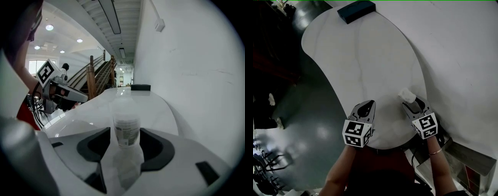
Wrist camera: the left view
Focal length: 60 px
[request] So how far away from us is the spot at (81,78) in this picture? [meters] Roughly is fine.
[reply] approximately 2.29 m
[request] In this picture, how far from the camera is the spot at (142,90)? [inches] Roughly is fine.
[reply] approximately 27 in
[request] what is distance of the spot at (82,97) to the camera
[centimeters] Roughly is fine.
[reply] approximately 15 cm
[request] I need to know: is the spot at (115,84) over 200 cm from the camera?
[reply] yep
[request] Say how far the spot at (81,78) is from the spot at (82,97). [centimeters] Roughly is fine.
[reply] approximately 305 cm
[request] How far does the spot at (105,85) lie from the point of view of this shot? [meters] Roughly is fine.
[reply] approximately 2.47 m
